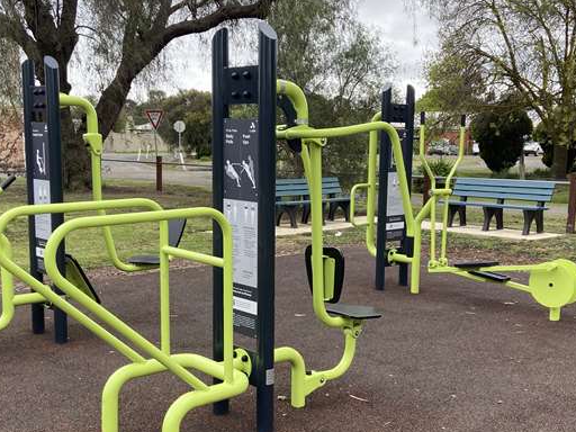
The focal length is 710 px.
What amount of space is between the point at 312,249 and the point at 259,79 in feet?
2.99

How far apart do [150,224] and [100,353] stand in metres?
6.48

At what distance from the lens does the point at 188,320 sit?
519cm

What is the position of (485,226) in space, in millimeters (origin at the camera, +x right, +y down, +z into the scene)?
(2643, 147, 9545)

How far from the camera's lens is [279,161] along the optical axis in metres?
16.0

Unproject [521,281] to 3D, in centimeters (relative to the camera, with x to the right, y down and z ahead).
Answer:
(228, 64, 694)

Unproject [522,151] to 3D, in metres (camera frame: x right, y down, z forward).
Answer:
(7.11, -1.95, 21.73)

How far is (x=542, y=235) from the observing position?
9246 millimetres

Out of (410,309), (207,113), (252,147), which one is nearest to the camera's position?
(252,147)

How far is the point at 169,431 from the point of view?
2710mm

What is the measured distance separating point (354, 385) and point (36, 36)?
1172cm

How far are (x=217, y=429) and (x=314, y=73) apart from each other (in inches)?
490

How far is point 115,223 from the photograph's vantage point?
2614mm

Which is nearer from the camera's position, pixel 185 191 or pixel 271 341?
pixel 271 341

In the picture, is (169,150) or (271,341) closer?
(271,341)

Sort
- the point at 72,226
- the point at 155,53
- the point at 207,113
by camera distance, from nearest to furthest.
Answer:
the point at 72,226, the point at 155,53, the point at 207,113

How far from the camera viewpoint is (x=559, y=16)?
1838cm

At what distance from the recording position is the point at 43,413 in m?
3.35

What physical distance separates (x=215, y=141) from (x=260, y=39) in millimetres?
516

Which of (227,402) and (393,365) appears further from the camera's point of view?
(393,365)

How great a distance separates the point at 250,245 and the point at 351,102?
1240 centimetres

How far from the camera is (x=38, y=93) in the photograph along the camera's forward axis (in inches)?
177

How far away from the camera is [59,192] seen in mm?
4343
